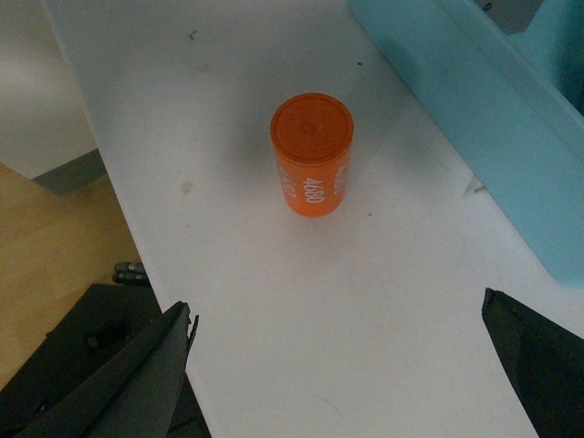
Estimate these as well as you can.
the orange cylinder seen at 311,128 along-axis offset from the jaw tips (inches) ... 4.6
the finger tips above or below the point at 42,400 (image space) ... above
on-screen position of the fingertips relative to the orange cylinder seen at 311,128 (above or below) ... below
